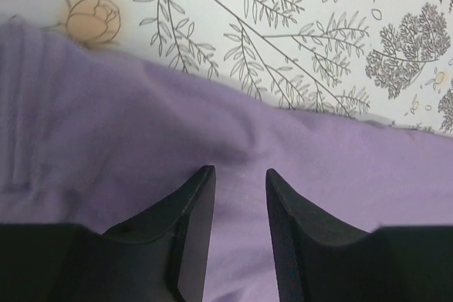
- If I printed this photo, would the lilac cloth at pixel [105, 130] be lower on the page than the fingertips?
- No.
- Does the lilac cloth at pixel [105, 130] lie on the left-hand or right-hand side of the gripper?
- Left.
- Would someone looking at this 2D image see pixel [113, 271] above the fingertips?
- No.
